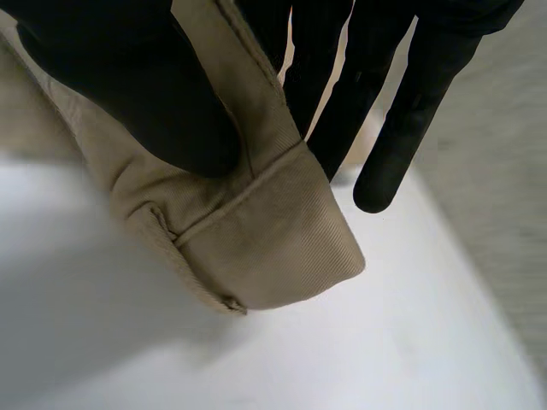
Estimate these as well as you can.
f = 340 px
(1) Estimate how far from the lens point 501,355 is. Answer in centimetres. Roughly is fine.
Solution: 50 cm
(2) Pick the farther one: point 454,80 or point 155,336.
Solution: point 454,80
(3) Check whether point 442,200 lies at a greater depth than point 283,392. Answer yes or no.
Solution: yes
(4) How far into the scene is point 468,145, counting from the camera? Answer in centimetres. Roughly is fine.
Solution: 60 cm
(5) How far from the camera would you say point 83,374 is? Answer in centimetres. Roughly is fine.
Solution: 13 cm
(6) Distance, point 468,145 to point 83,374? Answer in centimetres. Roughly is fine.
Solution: 65 cm
